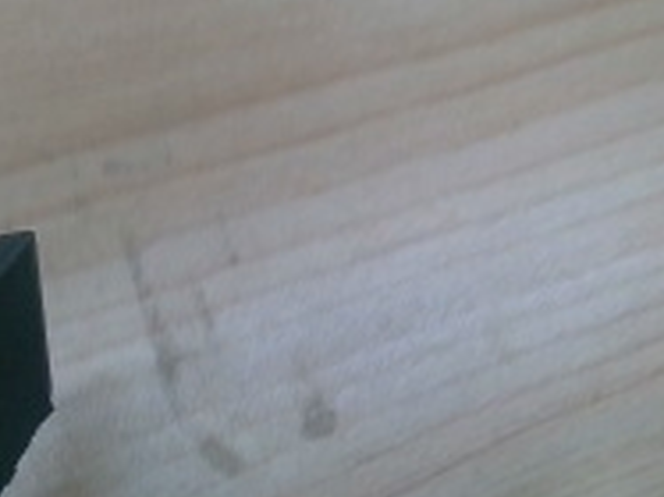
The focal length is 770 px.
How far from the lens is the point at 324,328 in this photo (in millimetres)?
141

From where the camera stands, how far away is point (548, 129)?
0.165 meters

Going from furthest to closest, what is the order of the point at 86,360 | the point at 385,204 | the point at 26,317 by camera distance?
1. the point at 385,204
2. the point at 86,360
3. the point at 26,317

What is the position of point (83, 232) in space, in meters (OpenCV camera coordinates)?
(-0.046, -0.003, 0.140)

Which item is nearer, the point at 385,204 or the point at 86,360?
the point at 86,360

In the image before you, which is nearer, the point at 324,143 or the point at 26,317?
the point at 26,317

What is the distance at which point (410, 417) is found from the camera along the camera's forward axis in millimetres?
137

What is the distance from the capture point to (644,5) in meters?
0.181

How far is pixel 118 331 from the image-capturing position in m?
0.135

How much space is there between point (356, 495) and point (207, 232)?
54 millimetres

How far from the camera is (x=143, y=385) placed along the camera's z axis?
0.433 ft

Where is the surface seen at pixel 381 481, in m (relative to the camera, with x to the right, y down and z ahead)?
(0.008, 0.039, 0.132)

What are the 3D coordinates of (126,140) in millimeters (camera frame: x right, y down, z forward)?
(-40, -21, 149)

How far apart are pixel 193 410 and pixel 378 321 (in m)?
0.037

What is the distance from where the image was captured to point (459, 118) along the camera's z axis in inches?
6.39

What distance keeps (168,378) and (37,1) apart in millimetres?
85

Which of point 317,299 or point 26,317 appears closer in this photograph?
point 26,317

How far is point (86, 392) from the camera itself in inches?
5.12

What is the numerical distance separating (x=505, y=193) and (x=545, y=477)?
55 millimetres

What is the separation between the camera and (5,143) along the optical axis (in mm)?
144

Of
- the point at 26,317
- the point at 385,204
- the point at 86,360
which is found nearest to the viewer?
the point at 26,317

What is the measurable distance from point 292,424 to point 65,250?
0.170 feet
